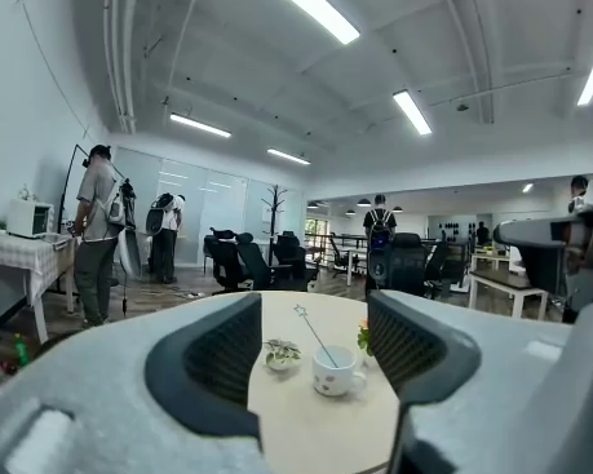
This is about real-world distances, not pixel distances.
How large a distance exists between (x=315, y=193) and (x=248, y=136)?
105.06 inches

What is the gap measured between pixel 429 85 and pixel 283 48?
8.154ft

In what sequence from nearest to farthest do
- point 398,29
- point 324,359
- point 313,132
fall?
point 324,359, point 398,29, point 313,132

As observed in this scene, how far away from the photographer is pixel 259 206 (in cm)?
538.6

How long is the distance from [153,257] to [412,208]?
25.222ft

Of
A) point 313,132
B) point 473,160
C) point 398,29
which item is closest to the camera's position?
point 398,29

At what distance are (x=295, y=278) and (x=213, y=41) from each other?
3645 millimetres

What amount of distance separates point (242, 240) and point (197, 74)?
3245 millimetres

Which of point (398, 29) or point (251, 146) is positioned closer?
point (398, 29)

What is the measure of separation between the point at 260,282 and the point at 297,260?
0.662 metres

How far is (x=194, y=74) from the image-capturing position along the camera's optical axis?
2682 millimetres

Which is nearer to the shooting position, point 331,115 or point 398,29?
point 398,29

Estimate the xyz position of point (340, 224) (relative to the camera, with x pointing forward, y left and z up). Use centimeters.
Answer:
(617.0, -141.0, 39.9)

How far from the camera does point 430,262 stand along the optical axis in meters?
3.291

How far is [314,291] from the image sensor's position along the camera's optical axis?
3.608m

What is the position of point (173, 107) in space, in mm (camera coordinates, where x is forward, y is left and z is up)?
(3493, 2892, 2775)

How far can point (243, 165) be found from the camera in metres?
4.941

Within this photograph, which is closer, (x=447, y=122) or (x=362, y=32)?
(x=362, y=32)

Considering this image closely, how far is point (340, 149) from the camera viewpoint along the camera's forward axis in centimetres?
537.9

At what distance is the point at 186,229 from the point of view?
4.296 meters

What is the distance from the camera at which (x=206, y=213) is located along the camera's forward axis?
452.9cm

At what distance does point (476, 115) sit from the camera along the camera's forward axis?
248.4 centimetres

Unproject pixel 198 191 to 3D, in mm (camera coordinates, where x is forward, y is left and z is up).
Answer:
(4354, 2348, 1004)
